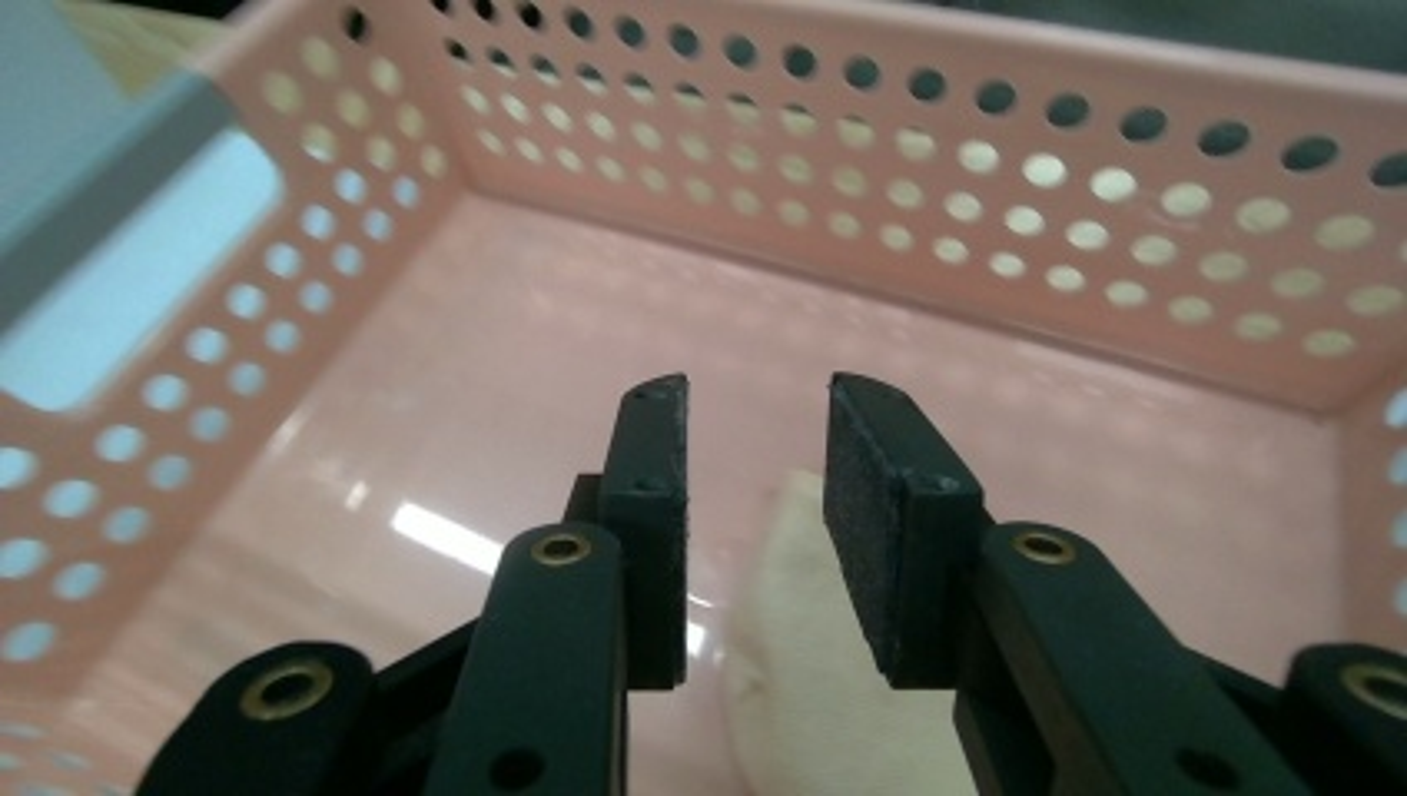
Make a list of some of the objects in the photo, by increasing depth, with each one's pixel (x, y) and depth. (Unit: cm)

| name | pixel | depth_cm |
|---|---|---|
| cream cloth | [811, 711] | 13.1 |
| pink plastic basket | [1153, 293] | 18.0 |

